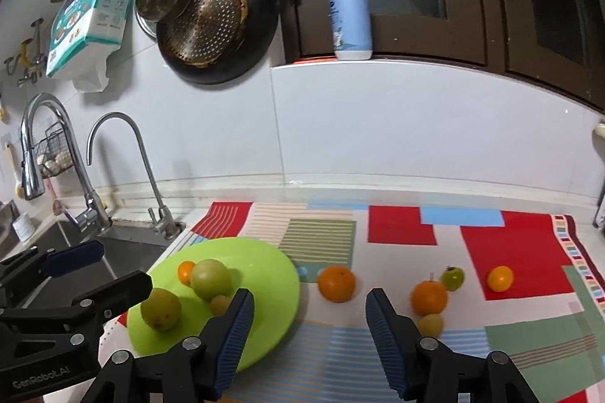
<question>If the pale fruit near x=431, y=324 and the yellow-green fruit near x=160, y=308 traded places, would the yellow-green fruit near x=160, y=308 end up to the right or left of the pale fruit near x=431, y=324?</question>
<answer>right</answer>
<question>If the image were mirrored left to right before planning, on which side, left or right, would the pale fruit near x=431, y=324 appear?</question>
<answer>left</answer>
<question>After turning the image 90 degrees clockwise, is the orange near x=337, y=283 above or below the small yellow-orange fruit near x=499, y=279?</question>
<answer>above</answer>
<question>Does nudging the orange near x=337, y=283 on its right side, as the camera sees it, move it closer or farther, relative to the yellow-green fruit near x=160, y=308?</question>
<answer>closer</answer>
